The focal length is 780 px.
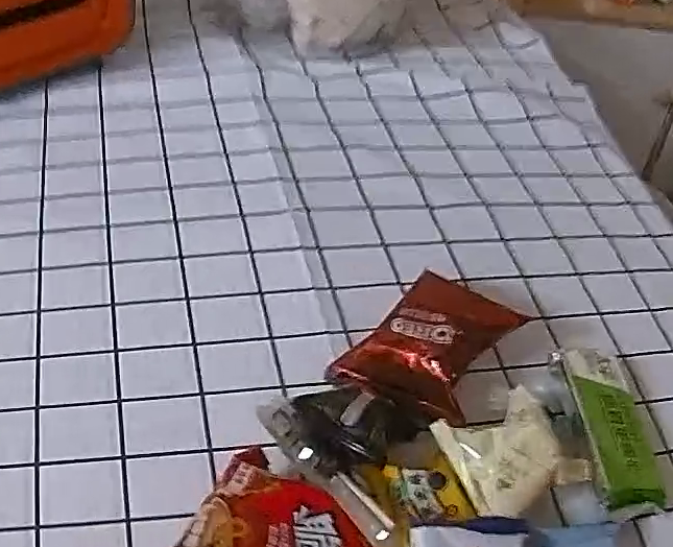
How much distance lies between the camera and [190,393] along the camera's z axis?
437 mm

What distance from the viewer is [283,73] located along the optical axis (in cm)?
70.1

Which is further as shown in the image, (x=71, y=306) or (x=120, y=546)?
(x=71, y=306)

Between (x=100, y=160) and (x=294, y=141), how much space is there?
15.5 centimetres

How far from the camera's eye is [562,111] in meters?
0.72

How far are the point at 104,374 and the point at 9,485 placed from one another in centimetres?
8.9

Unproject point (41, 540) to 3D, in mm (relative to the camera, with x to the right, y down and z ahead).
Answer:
(-146, 133, 356)

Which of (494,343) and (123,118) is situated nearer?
(494,343)

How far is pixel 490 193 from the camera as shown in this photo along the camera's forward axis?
2.016ft

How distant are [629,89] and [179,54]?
0.60 meters

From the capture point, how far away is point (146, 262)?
0.51 meters

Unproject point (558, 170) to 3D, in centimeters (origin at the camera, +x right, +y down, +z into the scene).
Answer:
(19.3, -9.1, 65.4)

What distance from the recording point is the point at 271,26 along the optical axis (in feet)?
2.40

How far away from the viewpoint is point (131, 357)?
449mm

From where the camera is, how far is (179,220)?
54.0 cm

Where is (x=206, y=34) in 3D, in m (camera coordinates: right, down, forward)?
(-0.119, -0.235, 0.735)

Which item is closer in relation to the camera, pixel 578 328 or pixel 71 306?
pixel 71 306

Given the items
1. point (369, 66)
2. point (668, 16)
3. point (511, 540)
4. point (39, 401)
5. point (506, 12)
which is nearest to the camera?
point (511, 540)

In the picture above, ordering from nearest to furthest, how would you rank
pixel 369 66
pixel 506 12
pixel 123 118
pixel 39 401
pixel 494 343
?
pixel 39 401, pixel 494 343, pixel 123 118, pixel 369 66, pixel 506 12

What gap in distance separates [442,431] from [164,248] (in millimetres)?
231

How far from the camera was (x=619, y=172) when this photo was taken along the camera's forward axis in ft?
2.19

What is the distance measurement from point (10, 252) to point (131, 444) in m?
0.18

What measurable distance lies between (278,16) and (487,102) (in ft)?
0.69
